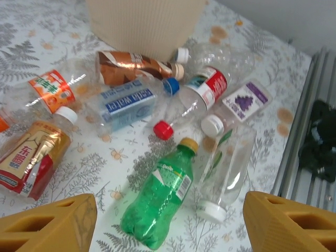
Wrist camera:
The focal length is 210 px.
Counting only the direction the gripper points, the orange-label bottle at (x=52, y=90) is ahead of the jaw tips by 22 cm.
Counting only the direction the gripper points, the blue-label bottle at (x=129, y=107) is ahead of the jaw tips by 22 cm.
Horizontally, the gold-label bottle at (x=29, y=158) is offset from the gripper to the left.
